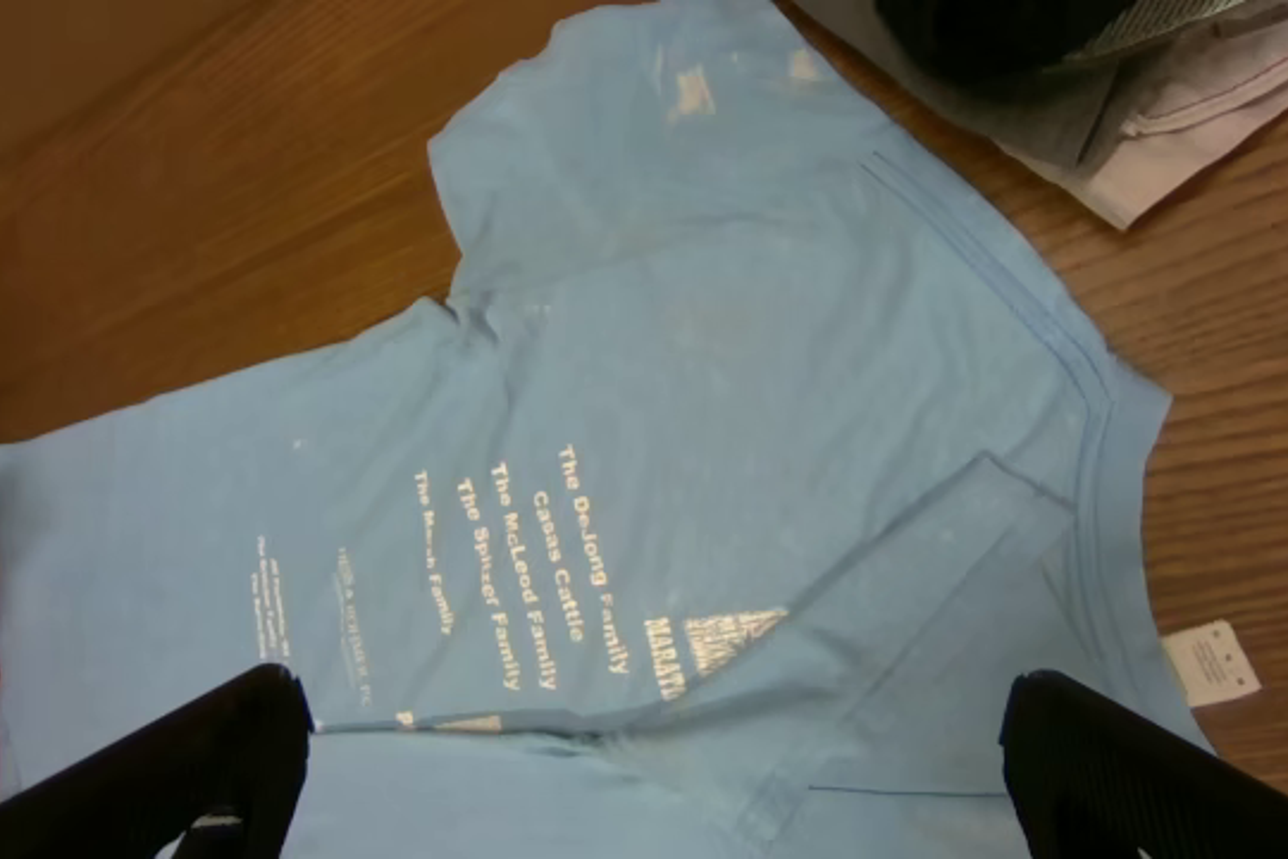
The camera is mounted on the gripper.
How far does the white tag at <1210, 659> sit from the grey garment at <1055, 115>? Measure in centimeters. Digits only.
20.3
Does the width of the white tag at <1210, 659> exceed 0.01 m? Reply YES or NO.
YES
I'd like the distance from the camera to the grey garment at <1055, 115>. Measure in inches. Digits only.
10.1
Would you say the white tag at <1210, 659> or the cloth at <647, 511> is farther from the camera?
cloth
